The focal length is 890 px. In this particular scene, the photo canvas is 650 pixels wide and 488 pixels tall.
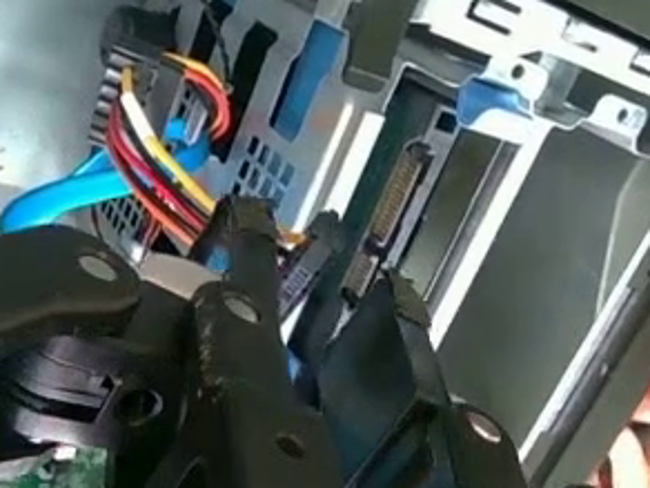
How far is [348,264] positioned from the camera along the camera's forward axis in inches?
8.04

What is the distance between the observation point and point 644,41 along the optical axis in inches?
7.54

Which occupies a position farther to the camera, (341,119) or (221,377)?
(341,119)

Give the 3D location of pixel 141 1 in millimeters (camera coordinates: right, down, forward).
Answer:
(-62, -82, 304)

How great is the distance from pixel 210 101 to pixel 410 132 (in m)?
0.062

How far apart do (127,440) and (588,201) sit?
0.174 metres

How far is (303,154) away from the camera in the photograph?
0.695 feet

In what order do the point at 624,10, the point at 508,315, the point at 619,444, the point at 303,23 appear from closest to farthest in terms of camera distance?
the point at 624,10 < the point at 303,23 < the point at 508,315 < the point at 619,444

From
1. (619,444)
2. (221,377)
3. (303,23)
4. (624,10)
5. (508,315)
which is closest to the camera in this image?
(221,377)

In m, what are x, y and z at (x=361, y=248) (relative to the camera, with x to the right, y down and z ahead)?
(0.008, 0.001, 0.203)

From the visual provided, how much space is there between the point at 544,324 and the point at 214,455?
0.178m

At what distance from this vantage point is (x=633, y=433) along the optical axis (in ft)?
1.574

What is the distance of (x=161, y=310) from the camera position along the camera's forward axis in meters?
0.118

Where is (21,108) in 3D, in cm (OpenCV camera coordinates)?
(-10.4, -4.7, 30.1)

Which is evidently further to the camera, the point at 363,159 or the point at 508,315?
the point at 508,315

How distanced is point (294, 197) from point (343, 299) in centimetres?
2.7

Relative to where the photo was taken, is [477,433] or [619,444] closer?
[477,433]

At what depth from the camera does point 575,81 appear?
211mm

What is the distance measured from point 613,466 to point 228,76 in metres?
0.340

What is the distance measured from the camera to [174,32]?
0.278 m

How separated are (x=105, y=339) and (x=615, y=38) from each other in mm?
127

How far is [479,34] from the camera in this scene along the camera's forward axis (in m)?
0.169

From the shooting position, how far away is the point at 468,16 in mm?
166
